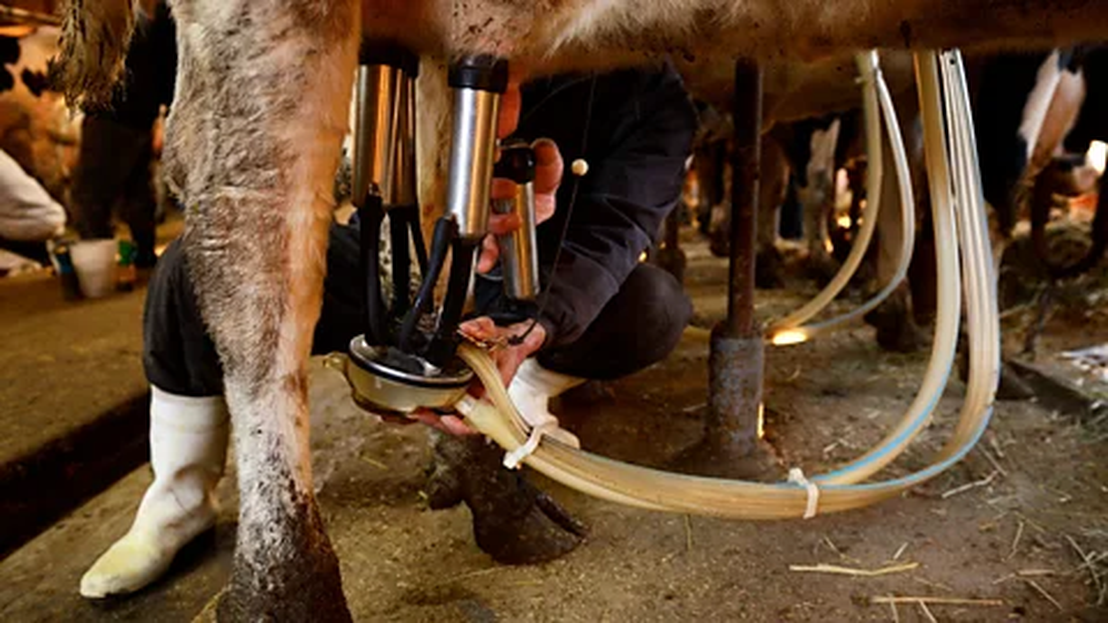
**Question:** Work out how long the metal bowl is.
**Answer:** 0.4 ft.

**Question:** What's farther from the viewpoint: the jacket sleeve at x=619, y=206 or the metal bowl?
**Answer:** Farther: the jacket sleeve

**Question:** Would you mind estimating how wide the jacket sleeve at x=619, y=206 is?
**Answer:** It measures about 0.4 ft.

